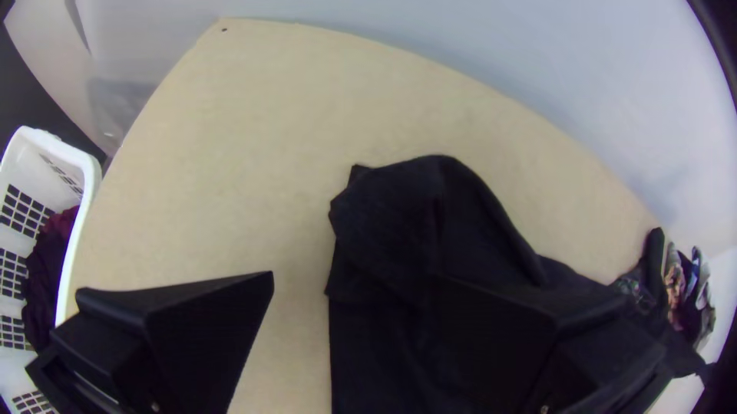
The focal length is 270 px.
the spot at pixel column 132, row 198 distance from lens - 0.159 m.
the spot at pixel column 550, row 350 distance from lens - 0.038 m.
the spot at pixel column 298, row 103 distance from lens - 0.204 m.
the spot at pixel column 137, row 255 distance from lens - 0.148 m.
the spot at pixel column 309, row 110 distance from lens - 0.203 m.
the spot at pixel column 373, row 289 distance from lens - 0.156 m.
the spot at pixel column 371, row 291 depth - 0.156 m.
